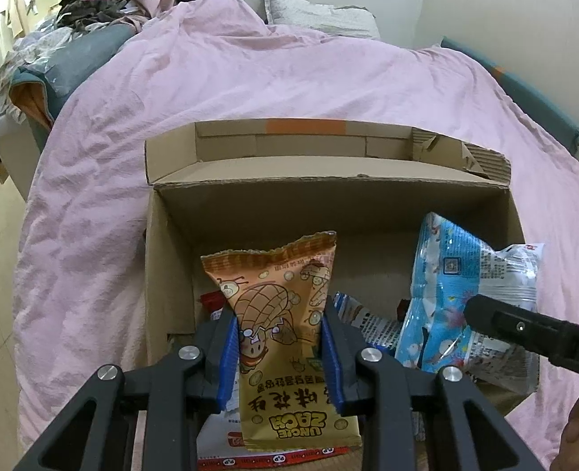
* **closest to lens, the orange peanut snack packet at [281, 339] or the cardboard box at [169, 258]:** orange peanut snack packet
* **nearer of the spot at pixel [193, 276] and the spot at pixel [291, 385]:** spot at pixel [291, 385]
* **the spot at pixel [240, 96] camera distance (meters):** 0.48
* **distance camera to the spot at pixel [304, 107] (meters):** 0.50
* **depth at the spot at pixel [367, 284] (meters):** 0.24
